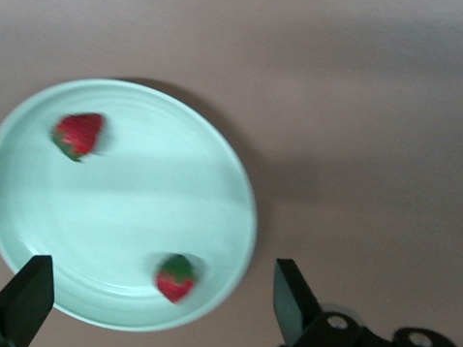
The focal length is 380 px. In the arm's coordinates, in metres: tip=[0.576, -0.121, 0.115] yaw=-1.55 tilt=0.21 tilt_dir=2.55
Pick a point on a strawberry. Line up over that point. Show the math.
Strawberry: pixel (76, 131)
Where the gripper would land: (193, 183)
Gap right in the picture ≈ -0.075 m
Gap up in the picture ≈ 0.044 m
Picture right, in the arm's axes = (cos(yaw), sin(yaw)) = (cos(-1.55), sin(-1.55)) = (0.021, -1.000)
Picture up, in the arm's axes = (-sin(yaw), cos(yaw)) = (1.000, 0.021)
Move = gap right × picture right + gap up × picture up = -0.075 × (0.021, -1.000) + 0.044 × (1.000, 0.021) = (0.042, 0.076) m
New position = tip + move = (0.576, -0.121) + (0.042, 0.076) = (0.618, -0.045) m
Length of the move = √(0.042² + 0.076²) = 0.087 m
Lined up already (within 0.02 m)? 0.087 ≥ 0.02, so no
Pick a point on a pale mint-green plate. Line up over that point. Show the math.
Pale mint-green plate: pixel (162, 189)
Where the gripper would land: (193, 183)
Gap right in the picture ≈ -0.024 m
Gap up in the picture ≈ -0.006 m
Picture right, in the arm's axes = (cos(yaw), sin(yaw)) = (cos(-1.55), sin(-1.55)) = (0.021, -1.000)
Picture up, in the arm's axes = (-sin(yaw), cos(yaw)) = (1.000, 0.021)
Move = gap right × picture right + gap up × picture up = -0.024 × (0.021, -1.000) + (-0.006) × (1.000, 0.021) = (-0.007, 0.024) m
New position = tip + move = (0.576, -0.121) + (-0.007, 0.024) = (0.569, -0.097) m
Length of the move = √((-0.007)² + 0.024²) = 0.025 m
Lined up already (within 0.02 m)? 0.025 ≥ 0.02, so no
